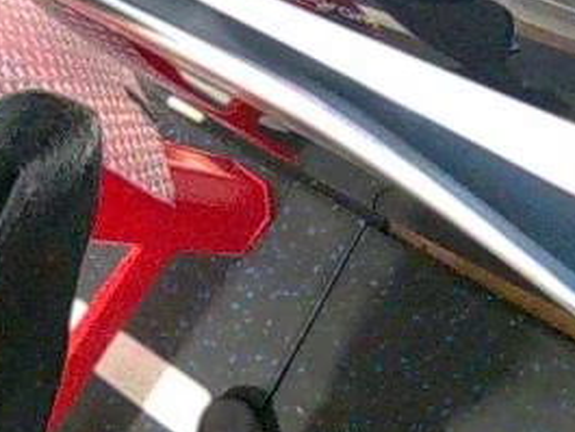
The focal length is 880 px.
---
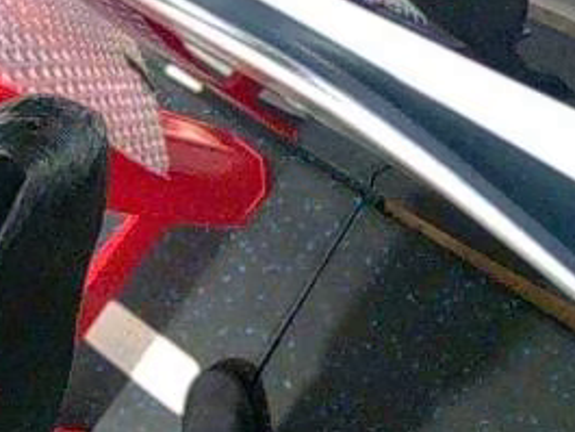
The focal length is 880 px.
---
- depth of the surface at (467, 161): 19.0 cm
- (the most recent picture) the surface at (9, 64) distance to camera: 35.6 cm
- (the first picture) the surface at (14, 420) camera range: 7.4 cm
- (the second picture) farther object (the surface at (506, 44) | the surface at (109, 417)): The surface at (109, 417)
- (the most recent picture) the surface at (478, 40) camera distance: 13.1 cm
